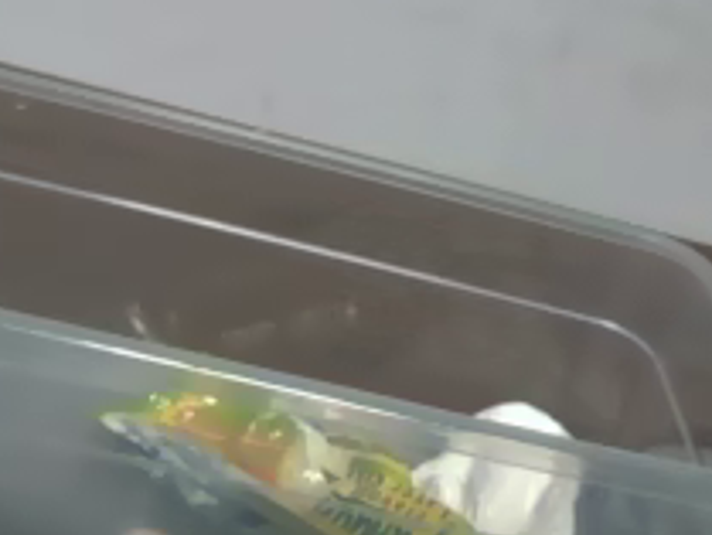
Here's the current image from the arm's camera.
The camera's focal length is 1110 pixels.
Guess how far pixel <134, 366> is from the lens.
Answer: 0.234 m
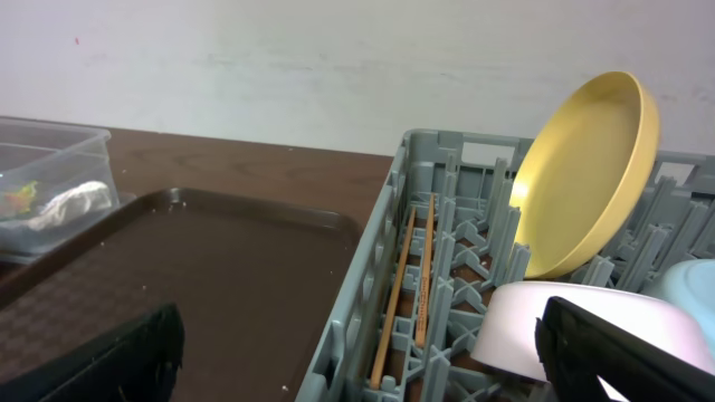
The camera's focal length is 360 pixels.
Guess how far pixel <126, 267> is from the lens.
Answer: 0.364 m
